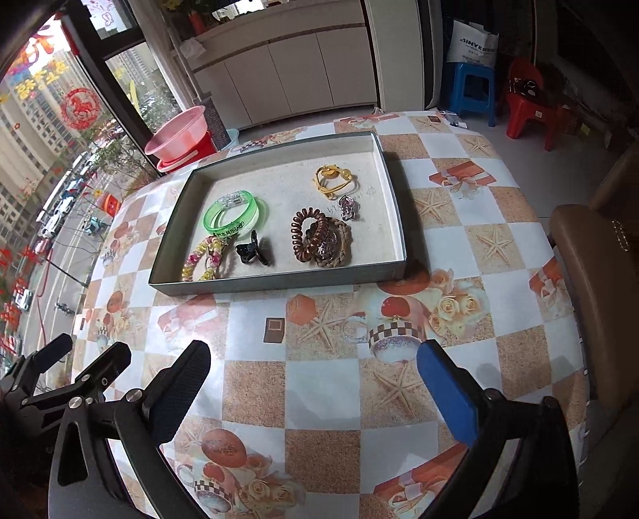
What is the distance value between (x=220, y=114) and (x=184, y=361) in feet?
5.940

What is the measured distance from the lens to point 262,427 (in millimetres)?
190

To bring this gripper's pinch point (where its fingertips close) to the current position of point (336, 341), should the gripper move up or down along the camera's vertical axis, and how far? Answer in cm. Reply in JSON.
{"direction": "down", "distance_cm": 2.6}

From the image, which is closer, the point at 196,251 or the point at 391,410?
the point at 391,410

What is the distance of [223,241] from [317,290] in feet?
0.437

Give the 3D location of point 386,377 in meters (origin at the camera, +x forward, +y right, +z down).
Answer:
(0.190, 0.063, 0.089)

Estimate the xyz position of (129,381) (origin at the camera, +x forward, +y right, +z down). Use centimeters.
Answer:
(23.9, -24.8, 14.8)

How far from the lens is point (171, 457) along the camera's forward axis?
184mm

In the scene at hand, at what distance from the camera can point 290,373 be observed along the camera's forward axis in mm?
210

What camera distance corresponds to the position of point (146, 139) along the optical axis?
3.283 feet

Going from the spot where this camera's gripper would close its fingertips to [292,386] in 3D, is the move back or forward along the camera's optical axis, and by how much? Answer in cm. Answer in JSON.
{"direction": "forward", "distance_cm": 7.5}

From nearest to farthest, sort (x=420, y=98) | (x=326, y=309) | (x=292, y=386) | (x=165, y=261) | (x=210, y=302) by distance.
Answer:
(x=292, y=386) < (x=326, y=309) < (x=210, y=302) < (x=165, y=261) < (x=420, y=98)

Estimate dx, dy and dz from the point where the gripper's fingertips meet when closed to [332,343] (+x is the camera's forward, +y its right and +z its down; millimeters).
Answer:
(86, 17, 27)

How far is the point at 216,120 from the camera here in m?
1.247

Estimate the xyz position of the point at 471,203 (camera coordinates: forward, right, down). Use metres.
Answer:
(0.247, 0.193, -0.085)

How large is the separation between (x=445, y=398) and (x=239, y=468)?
0.685 feet

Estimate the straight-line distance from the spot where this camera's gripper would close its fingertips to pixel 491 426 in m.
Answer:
0.098

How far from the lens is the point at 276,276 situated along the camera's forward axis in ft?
0.723

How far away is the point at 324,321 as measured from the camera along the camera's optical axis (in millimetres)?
226

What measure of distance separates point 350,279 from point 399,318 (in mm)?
58

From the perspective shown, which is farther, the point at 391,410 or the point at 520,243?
the point at 520,243

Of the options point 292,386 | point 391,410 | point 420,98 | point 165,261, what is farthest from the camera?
point 420,98

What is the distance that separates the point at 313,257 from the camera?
252mm

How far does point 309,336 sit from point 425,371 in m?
0.140

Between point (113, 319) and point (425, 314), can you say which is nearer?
point (425, 314)

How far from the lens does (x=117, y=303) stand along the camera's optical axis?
0.310m

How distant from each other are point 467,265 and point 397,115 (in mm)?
305
